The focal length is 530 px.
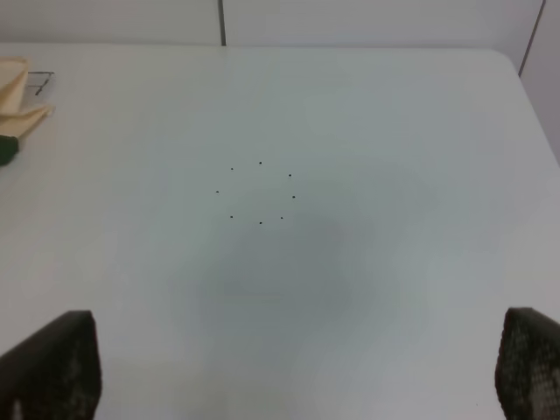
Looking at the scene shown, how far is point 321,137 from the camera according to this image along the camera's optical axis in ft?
1.81

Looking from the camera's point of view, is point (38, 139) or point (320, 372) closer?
point (320, 372)

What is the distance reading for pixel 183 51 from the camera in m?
0.65

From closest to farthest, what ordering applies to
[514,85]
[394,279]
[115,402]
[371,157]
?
[115,402] → [394,279] → [371,157] → [514,85]

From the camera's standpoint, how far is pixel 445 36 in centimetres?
66.3

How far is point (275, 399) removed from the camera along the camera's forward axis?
37.0cm

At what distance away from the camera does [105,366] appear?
0.38 m

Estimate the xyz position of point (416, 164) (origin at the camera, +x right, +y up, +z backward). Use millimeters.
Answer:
(133, 45, -529)

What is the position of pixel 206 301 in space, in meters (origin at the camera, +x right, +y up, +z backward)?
(-0.059, -0.071, -0.420)

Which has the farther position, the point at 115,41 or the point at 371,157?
the point at 115,41

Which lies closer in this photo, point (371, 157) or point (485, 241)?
point (485, 241)

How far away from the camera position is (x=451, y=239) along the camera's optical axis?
469 millimetres

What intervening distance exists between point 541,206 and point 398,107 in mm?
181

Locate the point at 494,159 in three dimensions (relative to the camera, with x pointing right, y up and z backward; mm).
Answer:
(213, 51, -538)

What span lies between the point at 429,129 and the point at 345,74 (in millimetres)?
126

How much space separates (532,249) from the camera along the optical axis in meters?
0.46

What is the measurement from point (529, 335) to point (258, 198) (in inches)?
15.64

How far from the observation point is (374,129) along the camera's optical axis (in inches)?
22.20

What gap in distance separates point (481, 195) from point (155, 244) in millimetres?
303

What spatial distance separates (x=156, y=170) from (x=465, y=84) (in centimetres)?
36.6

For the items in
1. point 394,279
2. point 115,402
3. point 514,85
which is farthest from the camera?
point 514,85

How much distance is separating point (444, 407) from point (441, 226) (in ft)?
0.54

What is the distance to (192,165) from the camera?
520 mm
